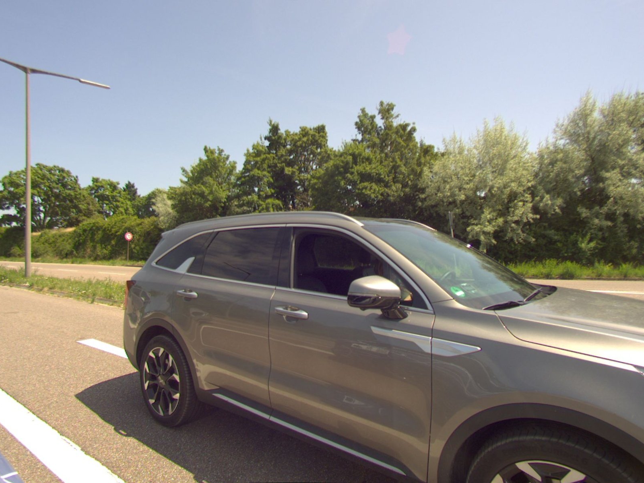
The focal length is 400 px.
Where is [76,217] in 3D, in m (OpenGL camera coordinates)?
(-42.13, 3.94, -66.24)

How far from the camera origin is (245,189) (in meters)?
32.6

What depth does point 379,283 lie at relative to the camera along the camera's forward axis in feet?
10.6

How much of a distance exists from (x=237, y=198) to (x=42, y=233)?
4355 cm

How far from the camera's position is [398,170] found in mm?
24174

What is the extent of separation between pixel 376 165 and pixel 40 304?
796 inches

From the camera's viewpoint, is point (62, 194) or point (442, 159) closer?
point (442, 159)

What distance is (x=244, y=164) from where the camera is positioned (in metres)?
30.1

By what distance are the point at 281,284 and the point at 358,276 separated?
3.03 feet

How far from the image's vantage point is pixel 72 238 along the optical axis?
44619 millimetres

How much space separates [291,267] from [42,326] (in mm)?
7093

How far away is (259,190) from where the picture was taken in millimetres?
29463

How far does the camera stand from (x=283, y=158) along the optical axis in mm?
29709

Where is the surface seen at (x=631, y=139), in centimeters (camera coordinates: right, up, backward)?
(1533, 491, -2103)

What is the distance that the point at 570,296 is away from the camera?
2547 millimetres

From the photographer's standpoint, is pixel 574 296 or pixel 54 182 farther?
pixel 54 182

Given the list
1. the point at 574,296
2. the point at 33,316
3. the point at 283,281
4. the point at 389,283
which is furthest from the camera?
the point at 33,316

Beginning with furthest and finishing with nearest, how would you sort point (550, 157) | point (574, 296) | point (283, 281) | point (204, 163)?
point (204, 163) > point (550, 157) > point (283, 281) > point (574, 296)

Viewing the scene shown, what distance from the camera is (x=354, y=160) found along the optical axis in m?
23.2

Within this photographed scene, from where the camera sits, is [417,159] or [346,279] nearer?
[346,279]

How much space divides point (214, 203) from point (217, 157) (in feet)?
10.9

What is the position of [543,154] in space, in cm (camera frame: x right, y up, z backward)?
(1186, 453, -2241)

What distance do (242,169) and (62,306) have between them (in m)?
20.2
